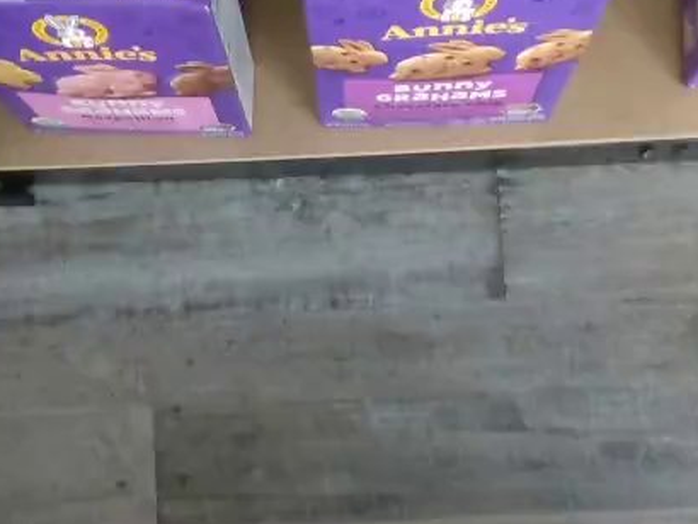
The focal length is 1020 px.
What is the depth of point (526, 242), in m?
0.687
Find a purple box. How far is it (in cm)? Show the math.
Location: (436, 28)
Opposite edges: (308, 30), (593, 30)
Size in pixels = 593 − 308 = 285 px
True size ≈ 13.6 cm
Depth = focal length × true size ÷ size in pixels = 1020 × 13.6 ÷ 285 = 48.7 cm
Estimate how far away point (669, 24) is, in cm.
62.3
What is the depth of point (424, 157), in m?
0.696
